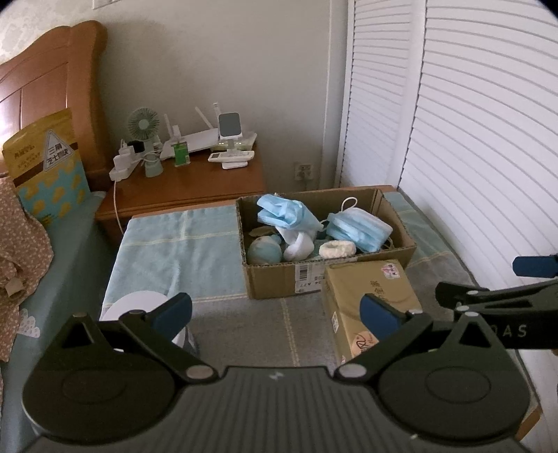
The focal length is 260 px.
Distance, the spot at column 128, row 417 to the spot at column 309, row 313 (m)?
0.287m
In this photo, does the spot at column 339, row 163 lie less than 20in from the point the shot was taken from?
No
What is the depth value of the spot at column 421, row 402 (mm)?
43mm
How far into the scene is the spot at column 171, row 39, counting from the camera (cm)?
64.2cm
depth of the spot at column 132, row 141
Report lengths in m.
0.763m
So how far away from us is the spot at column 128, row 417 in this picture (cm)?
3.8cm
